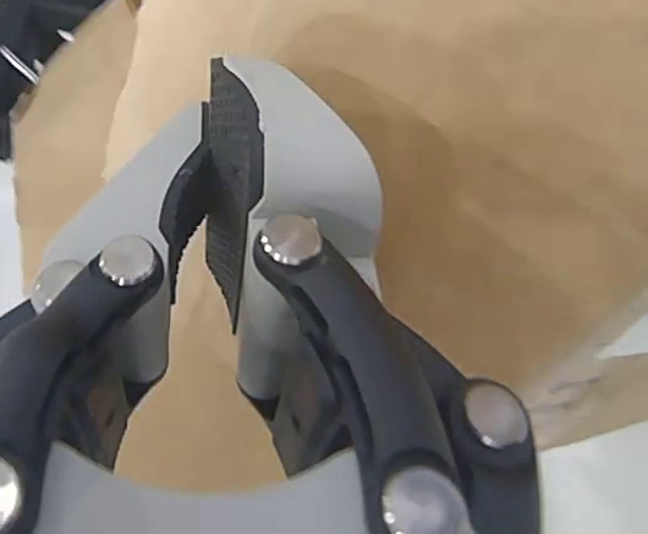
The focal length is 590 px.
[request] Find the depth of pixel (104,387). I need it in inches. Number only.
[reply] 3.3
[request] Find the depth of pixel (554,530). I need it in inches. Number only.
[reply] 12.3
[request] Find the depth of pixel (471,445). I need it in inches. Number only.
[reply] 3.0
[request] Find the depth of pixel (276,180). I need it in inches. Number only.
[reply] 3.7
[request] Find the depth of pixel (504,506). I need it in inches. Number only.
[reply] 2.9
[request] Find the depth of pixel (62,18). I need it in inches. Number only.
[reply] 72.5
